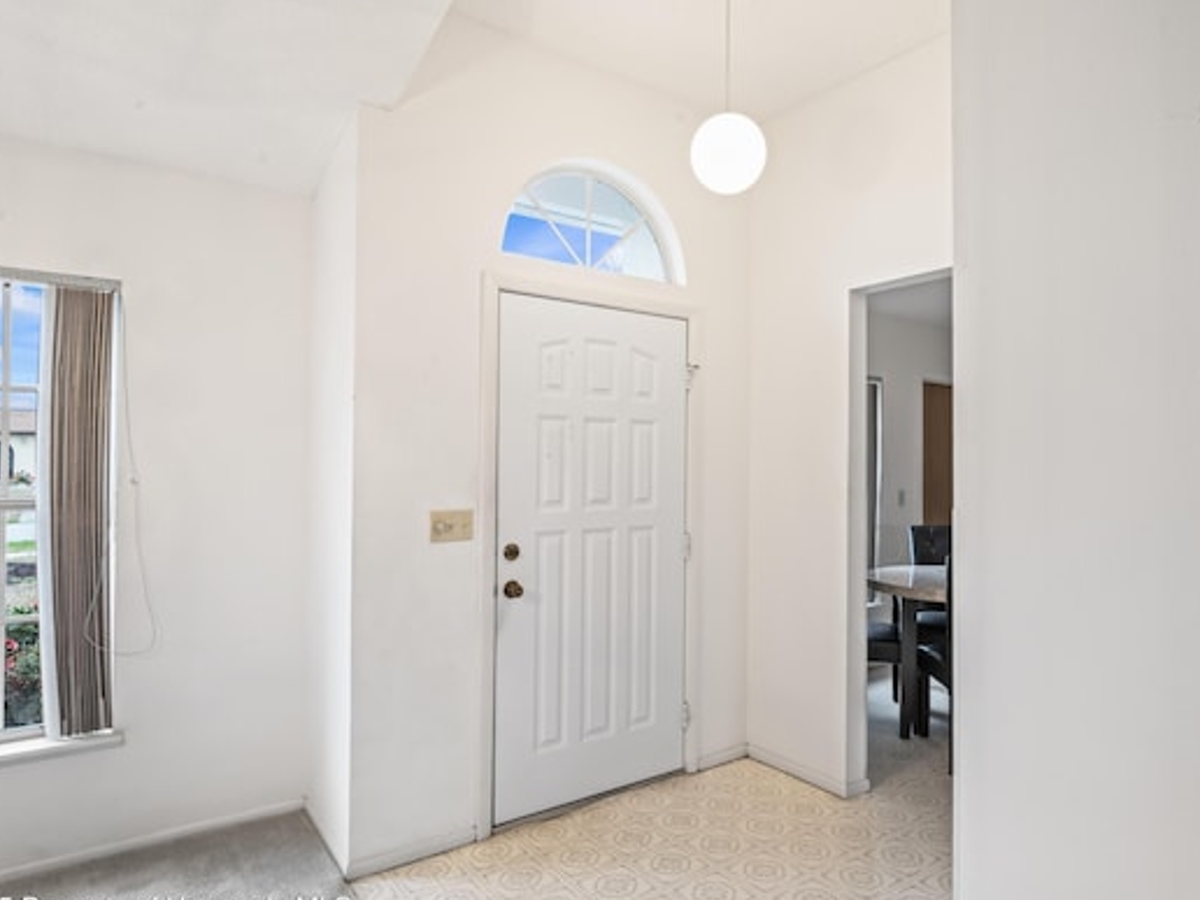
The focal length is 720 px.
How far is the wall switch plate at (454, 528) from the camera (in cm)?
253.6
